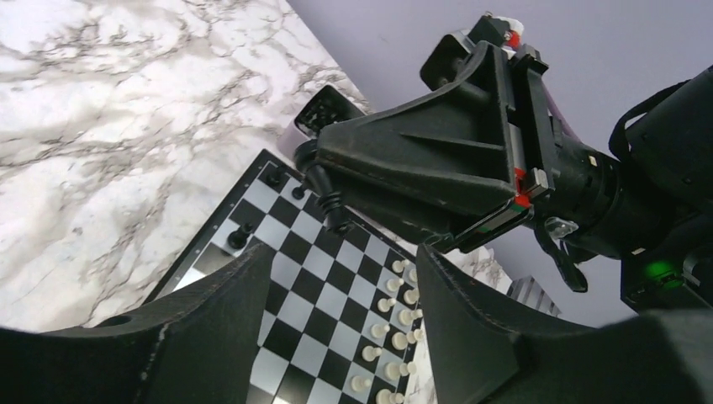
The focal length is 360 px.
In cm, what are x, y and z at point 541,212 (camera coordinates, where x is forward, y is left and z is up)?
(19.2, -9.7, -0.3)

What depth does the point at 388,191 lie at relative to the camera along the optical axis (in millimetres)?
164

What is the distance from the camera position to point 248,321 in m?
0.12

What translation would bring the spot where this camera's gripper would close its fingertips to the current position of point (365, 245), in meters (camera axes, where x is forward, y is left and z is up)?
(0.321, -0.014, -0.031)

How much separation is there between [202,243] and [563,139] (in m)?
0.32

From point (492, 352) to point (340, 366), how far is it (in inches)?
13.61

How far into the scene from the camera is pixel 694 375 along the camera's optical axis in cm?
3.2

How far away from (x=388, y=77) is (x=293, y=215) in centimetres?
33.2

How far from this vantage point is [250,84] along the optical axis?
500 mm

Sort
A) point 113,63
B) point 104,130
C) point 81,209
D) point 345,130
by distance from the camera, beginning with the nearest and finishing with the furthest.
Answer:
point 345,130 < point 81,209 < point 104,130 < point 113,63

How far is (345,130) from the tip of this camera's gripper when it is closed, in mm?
50

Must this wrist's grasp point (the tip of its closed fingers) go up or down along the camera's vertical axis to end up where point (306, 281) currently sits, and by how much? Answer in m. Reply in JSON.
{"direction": "down", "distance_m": 0.064}

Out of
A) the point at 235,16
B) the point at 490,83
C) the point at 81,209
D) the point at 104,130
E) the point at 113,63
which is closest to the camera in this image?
the point at 490,83

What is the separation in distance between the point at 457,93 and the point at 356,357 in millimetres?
311

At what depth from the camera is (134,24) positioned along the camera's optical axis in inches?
17.31

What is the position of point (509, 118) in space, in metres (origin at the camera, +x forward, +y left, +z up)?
(0.180, -0.074, 0.044)

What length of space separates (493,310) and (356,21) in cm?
62.5

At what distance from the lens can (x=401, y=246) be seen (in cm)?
52.0

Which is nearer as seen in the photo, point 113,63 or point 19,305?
point 19,305

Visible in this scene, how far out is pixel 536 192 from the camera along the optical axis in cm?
15.5

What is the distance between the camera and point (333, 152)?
14.2cm

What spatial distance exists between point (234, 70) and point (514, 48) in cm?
37.8

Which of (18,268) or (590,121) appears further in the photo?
(590,121)

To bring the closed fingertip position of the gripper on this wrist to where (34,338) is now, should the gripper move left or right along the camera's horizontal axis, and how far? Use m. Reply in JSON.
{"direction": "left", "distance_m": 0.030}

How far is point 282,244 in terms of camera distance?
404mm

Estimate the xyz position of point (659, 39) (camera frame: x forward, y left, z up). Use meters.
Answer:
(0.414, -0.344, 0.191)

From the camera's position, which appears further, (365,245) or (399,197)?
(365,245)
